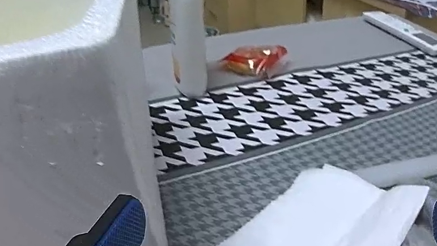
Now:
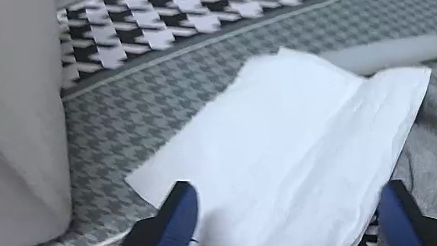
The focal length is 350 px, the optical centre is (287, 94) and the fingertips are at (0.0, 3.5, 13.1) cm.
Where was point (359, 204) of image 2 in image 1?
out of view
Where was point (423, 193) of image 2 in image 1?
out of view
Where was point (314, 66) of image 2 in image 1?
[348, 180]
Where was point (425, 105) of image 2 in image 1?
[423, 211]
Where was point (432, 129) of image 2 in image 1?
[427, 227]
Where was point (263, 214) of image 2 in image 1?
out of view
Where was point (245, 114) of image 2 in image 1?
[299, 211]
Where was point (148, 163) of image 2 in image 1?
[229, 239]
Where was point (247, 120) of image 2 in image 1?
[300, 215]
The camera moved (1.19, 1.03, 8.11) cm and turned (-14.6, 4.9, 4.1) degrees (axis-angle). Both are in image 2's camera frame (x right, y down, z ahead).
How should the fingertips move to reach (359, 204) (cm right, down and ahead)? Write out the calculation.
Same point in image 1: out of view, so can't triangulate
Depth by eye ≈ 12.7 cm
Right of the camera ≈ 2.7 cm
Down from the camera ≈ 4.2 cm
Offset = (right, down, depth) - fingertips = (2.7, 4.2, 12.7) - (0.0, 3.5, 13.1) = (2.7, 0.7, -0.4) cm
Between the fingers? maybe
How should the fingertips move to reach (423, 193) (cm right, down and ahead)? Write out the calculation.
Same point in image 1: out of view, so can't triangulate
Depth by eye ≈ 12.4 cm
Right of the camera ≈ 5.2 cm
Down from the camera ≈ 3.8 cm
Offset = (right, down, depth) - fingertips = (5.2, 3.8, 12.4) - (0.0, 3.5, 13.1) = (5.2, 0.3, -0.7) cm
Between the fingers? no
